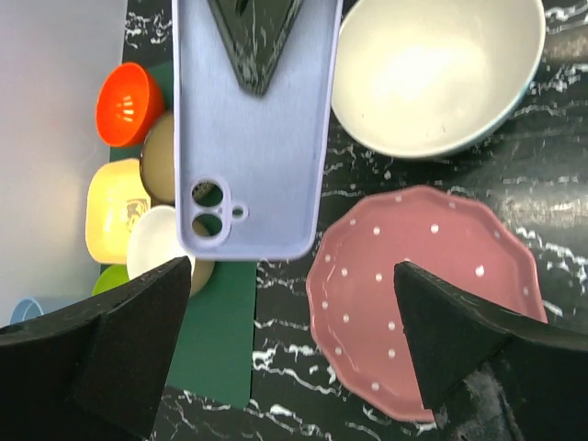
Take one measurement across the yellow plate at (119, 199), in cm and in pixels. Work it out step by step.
Physical span ~ 14.3 cm
Edge pixels: (114, 263), (121, 161)
Apparent span = sqrt((121 - 114)**2 + (263 - 161)**2) = 102 px
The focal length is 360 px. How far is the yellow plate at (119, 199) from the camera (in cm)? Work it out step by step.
Depth = focal length * physical span / apparent span = 360 * 14.3 / 102 = 50.5 cm
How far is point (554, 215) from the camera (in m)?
0.277
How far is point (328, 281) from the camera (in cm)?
35.5
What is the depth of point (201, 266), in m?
0.389
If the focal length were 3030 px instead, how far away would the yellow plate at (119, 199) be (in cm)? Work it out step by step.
Depth = focal length * physical span / apparent span = 3030 * 14.3 / 102 = 424.8 cm
